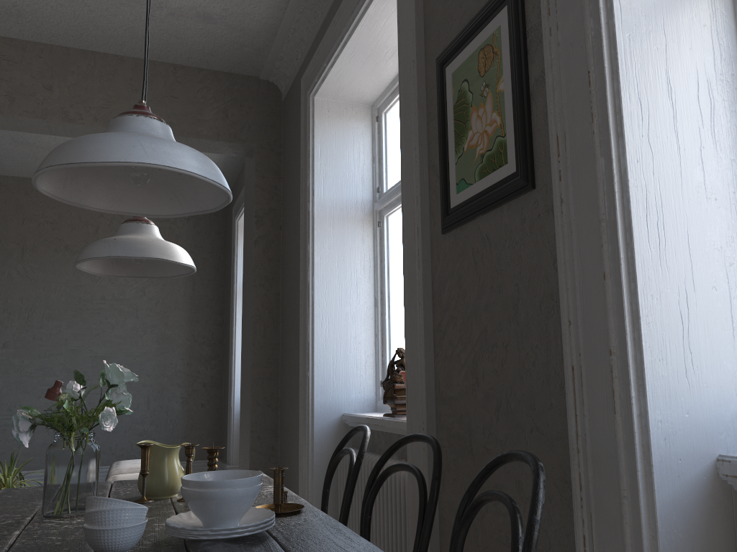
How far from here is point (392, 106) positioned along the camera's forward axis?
149 inches

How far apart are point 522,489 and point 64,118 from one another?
12.6 ft

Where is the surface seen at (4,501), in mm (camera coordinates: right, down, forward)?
(-1200, 692, 1955)

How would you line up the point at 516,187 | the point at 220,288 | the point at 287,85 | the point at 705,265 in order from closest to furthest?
the point at 705,265 < the point at 516,187 < the point at 287,85 < the point at 220,288

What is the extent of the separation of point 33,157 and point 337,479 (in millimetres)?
4742

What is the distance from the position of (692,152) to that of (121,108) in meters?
3.90

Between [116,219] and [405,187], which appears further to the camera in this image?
[116,219]

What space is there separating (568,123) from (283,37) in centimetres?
313

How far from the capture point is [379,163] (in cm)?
386

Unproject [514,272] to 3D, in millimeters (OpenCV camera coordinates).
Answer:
(315, -9, 1686)

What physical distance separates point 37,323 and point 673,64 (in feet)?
22.2

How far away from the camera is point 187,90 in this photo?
4457 millimetres

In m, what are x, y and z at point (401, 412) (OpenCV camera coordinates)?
(0.03, 0.65, 3.02)

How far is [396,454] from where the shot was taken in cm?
295

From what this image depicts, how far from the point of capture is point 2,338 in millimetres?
6423

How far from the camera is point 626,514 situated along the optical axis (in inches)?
48.3

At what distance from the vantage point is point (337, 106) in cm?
386

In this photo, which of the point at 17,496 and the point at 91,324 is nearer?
the point at 17,496

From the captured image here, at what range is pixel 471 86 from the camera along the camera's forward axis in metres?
1.94

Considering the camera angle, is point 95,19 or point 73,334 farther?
point 73,334

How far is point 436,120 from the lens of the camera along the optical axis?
2187 mm

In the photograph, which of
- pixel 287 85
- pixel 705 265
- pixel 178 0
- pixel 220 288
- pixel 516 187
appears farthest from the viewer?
pixel 220 288

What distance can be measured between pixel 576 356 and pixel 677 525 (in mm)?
375
